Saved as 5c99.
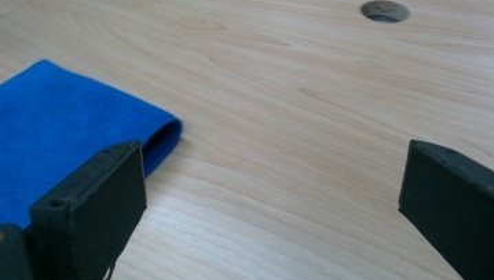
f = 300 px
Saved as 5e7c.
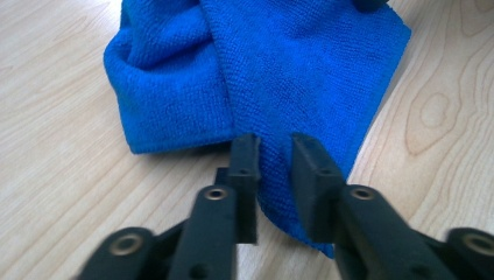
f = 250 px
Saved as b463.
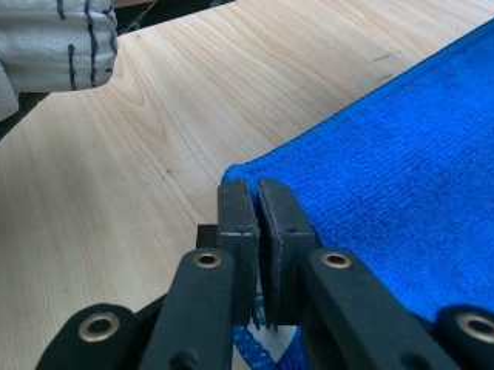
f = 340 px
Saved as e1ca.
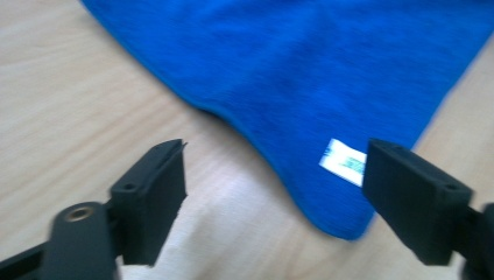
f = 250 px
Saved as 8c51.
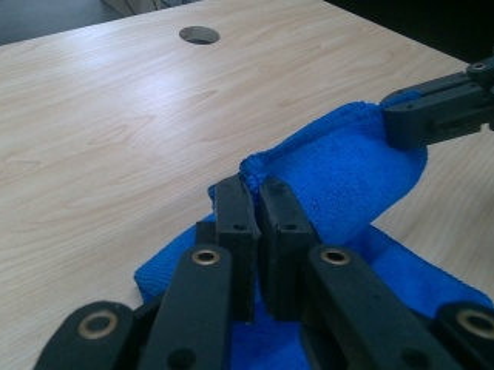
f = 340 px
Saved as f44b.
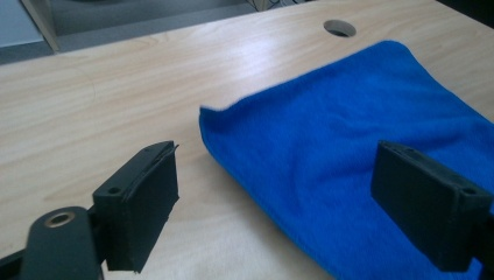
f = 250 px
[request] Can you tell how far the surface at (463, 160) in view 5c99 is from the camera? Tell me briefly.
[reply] Close to 75 mm.
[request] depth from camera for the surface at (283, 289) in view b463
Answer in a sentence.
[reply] It's 77 mm away.
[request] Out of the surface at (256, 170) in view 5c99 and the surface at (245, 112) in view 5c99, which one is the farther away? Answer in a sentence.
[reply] It's the surface at (245, 112) in view 5c99.
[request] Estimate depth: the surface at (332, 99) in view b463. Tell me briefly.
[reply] 246 mm or so.
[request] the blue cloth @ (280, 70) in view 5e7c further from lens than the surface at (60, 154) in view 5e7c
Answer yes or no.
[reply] no
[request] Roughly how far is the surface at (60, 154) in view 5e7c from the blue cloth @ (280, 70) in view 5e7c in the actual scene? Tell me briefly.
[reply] approx 141 mm
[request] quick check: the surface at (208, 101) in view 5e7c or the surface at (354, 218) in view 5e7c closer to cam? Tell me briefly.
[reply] Going with the surface at (354, 218) in view 5e7c.
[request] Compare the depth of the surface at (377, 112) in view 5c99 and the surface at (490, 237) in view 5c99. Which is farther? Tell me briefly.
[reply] Looks like the surface at (377, 112) in view 5c99.
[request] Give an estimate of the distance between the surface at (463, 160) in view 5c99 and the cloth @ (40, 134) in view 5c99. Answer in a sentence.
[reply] It's about 241 mm.
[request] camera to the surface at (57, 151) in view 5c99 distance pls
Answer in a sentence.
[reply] It's about 201 mm away.
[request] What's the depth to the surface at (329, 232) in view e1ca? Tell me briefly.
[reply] Depth: 127 mm.
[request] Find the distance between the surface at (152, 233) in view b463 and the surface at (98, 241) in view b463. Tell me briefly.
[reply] roughly 28 mm
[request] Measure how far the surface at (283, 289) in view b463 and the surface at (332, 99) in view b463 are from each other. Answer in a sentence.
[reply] It comes to 196 mm.
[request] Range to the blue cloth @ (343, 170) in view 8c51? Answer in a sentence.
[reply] I'd say 146 mm.
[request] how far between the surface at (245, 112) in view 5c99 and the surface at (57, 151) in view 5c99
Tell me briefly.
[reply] 133 mm or so.
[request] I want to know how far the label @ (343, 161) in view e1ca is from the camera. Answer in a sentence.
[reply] That's 147 mm.
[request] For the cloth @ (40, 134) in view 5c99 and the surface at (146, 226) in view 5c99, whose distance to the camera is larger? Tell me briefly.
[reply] The cloth @ (40, 134) in view 5c99.
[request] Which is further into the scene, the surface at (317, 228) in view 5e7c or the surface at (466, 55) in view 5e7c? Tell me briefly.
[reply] The surface at (466, 55) in view 5e7c.
